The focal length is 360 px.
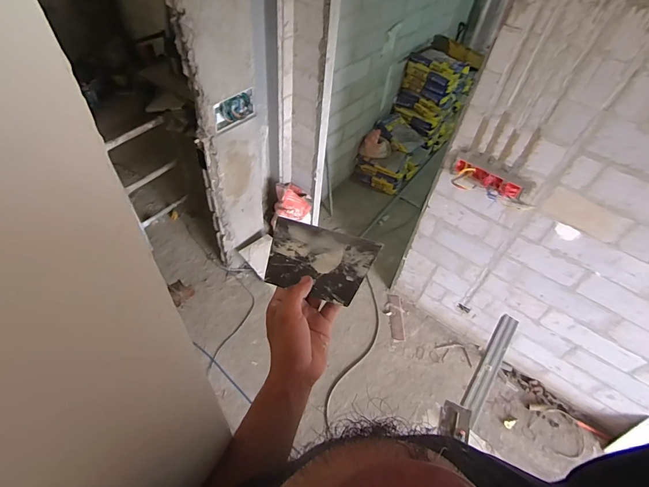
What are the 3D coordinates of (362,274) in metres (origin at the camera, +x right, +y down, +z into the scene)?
(0.049, 0.040, 0.469)

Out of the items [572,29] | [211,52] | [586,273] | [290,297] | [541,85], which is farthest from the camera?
[586,273]

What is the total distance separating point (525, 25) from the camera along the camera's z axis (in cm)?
166.1

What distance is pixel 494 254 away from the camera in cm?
263.5

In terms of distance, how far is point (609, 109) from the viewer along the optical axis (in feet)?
5.609

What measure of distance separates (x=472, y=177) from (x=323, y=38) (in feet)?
4.391

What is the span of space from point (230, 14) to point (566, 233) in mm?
2336

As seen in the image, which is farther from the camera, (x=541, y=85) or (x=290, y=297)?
(x=541, y=85)

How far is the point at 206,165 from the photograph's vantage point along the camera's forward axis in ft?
8.425

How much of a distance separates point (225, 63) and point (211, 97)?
219mm

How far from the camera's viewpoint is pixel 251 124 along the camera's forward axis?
266.1 centimetres

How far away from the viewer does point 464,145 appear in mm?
2237

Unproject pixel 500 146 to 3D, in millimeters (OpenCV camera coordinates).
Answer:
(1017, -559, 2094)

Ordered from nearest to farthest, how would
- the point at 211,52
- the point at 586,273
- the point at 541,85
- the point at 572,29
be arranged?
1. the point at 572,29
2. the point at 541,85
3. the point at 211,52
4. the point at 586,273

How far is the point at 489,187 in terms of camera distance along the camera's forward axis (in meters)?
2.272

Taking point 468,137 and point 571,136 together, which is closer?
point 571,136

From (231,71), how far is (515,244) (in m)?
2.190

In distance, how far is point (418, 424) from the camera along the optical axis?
152.0 centimetres

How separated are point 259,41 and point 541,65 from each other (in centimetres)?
177.3

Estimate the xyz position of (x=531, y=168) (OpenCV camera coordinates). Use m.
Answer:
(1.196, -0.431, 2.085)

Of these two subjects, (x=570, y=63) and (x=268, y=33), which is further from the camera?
(x=268, y=33)

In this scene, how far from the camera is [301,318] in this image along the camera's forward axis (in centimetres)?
42.4

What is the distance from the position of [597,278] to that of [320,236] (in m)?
2.443
